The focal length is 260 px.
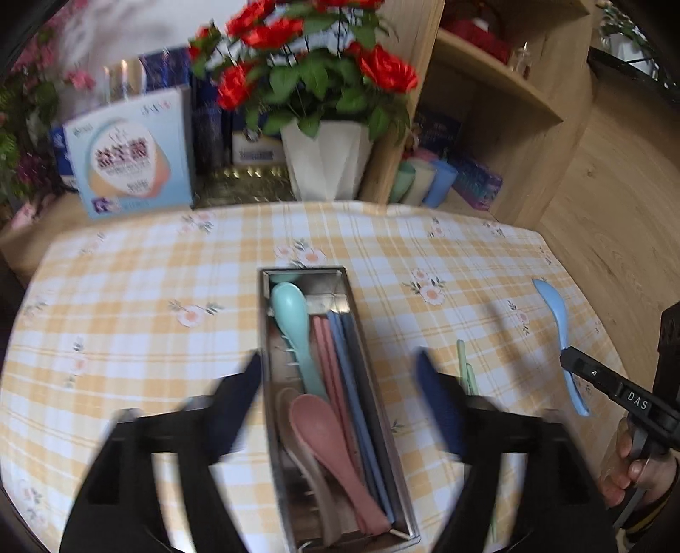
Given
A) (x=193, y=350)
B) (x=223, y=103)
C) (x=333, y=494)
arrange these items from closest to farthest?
(x=333, y=494) < (x=193, y=350) < (x=223, y=103)

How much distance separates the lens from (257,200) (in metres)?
0.480

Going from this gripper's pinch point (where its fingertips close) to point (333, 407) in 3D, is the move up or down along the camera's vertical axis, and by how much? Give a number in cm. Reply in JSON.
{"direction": "down", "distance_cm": 7.8}

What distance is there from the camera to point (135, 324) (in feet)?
0.769

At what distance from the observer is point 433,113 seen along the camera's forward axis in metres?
0.597

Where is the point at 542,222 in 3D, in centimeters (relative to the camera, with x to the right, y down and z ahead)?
(60.5, -17.9, 58.6)

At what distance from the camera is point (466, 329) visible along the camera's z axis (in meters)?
0.319

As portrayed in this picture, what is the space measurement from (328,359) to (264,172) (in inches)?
18.99

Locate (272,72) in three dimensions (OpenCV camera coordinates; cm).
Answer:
(-7.3, -23.4, 21.5)

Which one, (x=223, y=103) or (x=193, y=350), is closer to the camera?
(x=193, y=350)

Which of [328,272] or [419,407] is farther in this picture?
[328,272]

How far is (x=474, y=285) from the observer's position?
38.4 cm

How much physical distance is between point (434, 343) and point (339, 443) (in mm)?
167

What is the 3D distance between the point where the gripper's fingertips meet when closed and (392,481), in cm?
12.8

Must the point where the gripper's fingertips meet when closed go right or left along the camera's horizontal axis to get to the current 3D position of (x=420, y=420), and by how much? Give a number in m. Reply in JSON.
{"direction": "right", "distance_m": 0.082}

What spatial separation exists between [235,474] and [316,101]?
421mm

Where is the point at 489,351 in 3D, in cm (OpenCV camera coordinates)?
(20.2, 9.1, 29.9)

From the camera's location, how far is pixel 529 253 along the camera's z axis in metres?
0.513

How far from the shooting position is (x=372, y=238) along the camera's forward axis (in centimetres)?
41.0

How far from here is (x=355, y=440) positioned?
7.85 inches

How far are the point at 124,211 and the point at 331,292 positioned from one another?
0.470m

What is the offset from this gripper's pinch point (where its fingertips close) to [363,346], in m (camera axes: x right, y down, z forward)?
(0.023, 0.023, 0.101)

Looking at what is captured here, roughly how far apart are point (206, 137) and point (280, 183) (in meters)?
0.207

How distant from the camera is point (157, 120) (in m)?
0.300

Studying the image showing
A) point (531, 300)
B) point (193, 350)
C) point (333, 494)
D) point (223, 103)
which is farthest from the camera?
point (531, 300)

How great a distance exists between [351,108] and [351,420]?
34.3 cm

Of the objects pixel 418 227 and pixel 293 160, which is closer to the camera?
pixel 293 160
